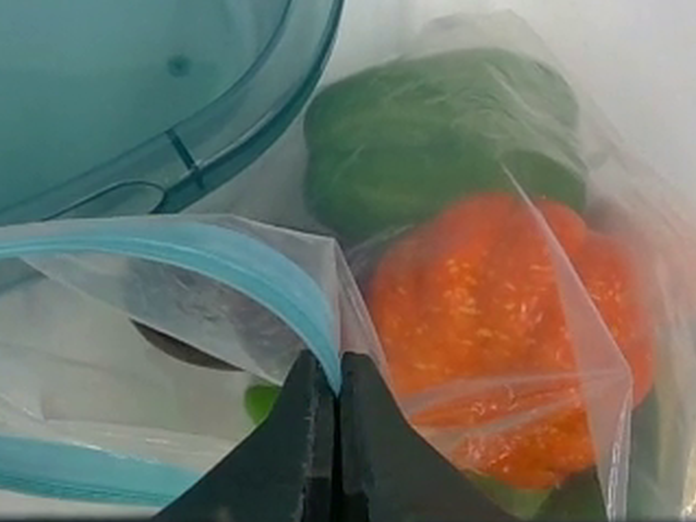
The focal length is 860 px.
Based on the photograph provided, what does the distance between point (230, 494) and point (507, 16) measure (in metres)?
0.298

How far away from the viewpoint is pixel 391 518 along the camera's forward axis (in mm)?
78

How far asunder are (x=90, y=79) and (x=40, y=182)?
44 millimetres

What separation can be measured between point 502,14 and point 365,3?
5.6 centimetres

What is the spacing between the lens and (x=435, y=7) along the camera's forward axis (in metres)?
0.344

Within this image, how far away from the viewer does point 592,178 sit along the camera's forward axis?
1.097 ft

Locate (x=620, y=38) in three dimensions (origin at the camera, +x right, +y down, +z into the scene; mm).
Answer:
(112, -91, 350)

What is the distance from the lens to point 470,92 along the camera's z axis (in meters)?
0.335

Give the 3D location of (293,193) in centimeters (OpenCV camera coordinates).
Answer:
(-2.0, -2.5, 32.2)

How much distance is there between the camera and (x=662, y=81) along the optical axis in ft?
1.143

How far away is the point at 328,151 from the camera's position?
0.321m

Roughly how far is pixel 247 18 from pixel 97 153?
0.079 metres

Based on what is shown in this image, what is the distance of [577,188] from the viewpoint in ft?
1.069

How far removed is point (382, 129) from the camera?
324mm

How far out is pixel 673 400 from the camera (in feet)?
0.997

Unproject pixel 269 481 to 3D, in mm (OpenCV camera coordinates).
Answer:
(-8, 23, 89)

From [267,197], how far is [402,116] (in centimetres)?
6.0
